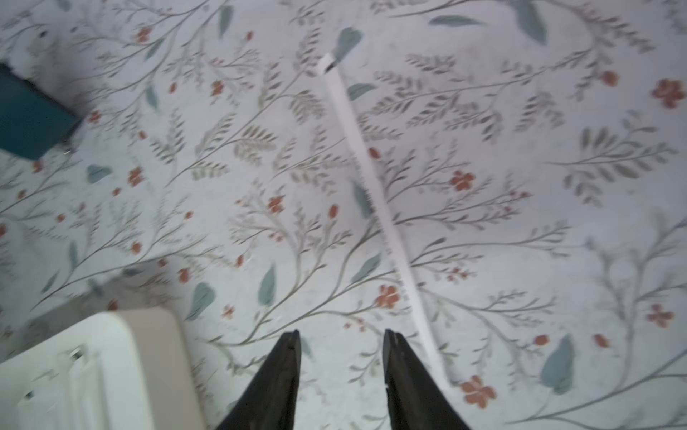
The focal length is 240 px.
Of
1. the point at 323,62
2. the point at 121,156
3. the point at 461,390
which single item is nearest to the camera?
the point at 461,390

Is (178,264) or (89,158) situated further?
(89,158)

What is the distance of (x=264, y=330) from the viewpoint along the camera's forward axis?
0.604 ft

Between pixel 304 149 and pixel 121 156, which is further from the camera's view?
pixel 121 156

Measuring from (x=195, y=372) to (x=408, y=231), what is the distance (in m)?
0.20

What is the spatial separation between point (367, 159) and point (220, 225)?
5.16 inches

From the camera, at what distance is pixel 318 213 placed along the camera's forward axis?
185 millimetres

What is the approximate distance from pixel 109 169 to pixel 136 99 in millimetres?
68

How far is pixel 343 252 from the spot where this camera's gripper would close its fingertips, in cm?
8.6

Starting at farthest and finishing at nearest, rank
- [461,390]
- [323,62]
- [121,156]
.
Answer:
[121,156], [323,62], [461,390]

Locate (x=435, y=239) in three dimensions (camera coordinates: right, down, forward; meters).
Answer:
(0.066, 0.019, 0.166)

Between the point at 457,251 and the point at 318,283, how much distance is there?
0.10 metres

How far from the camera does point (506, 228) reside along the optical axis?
158 mm

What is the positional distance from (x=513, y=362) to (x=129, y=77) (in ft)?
1.28

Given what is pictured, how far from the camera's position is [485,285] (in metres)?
0.16

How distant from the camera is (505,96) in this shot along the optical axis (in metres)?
0.17

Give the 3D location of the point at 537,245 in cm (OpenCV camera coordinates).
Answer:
(12.6, 2.1, 15.3)

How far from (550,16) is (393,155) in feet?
0.45

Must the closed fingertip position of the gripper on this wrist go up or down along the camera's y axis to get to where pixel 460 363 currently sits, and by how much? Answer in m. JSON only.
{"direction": "down", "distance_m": 0.042}

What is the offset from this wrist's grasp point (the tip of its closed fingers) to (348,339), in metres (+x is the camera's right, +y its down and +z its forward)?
(0.005, 0.035, 0.076)

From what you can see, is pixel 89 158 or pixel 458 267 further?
pixel 89 158

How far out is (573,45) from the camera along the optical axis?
161 millimetres

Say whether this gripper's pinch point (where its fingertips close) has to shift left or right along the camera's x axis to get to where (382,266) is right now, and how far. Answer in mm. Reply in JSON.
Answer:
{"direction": "right", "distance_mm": 30}

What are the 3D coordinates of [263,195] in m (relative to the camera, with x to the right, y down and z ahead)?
(-0.063, -0.012, 0.196)

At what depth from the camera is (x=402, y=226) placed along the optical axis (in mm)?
171

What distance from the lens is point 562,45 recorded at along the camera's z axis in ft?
0.53

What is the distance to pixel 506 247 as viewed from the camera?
0.16 metres
